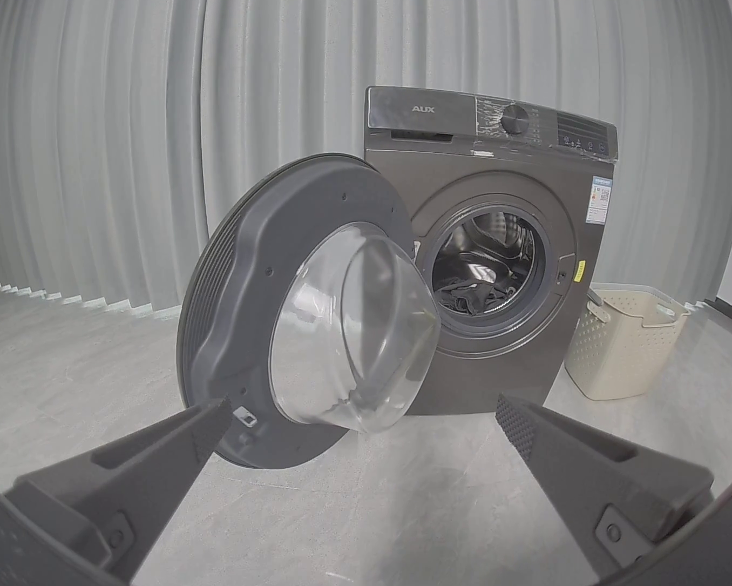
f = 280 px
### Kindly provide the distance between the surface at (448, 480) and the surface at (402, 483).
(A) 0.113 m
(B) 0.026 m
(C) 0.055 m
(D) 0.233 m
(A)

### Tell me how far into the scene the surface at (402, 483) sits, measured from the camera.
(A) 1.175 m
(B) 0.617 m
(B)

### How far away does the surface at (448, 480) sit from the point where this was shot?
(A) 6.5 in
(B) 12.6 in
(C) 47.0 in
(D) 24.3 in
(D)

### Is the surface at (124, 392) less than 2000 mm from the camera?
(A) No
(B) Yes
(B)

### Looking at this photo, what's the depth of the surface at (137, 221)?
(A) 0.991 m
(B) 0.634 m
(A)

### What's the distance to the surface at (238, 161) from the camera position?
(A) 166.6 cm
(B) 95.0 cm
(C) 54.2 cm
(B)

